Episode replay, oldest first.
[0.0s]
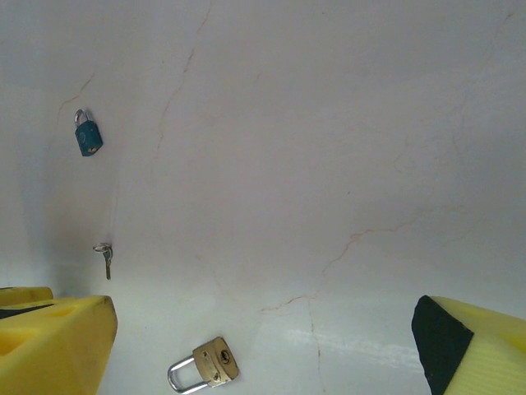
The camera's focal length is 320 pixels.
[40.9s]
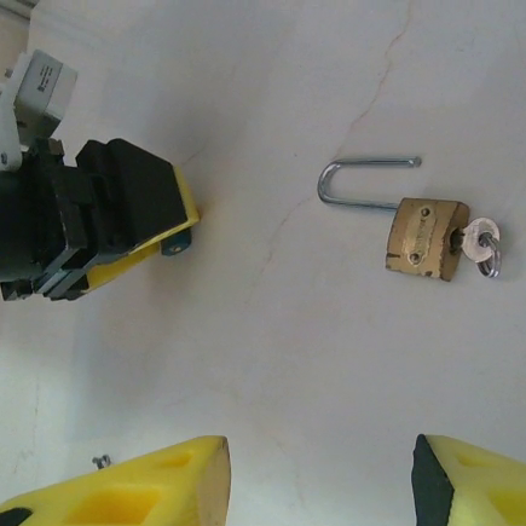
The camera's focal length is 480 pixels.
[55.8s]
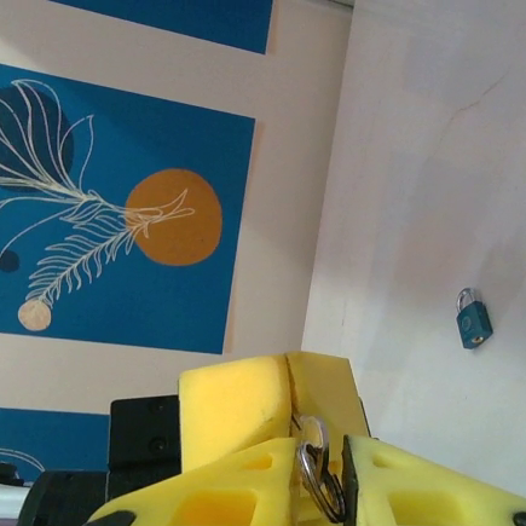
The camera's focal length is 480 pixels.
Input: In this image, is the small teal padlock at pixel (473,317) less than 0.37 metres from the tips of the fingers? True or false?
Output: True.
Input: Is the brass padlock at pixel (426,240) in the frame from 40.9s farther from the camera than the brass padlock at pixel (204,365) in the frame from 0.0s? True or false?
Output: False.
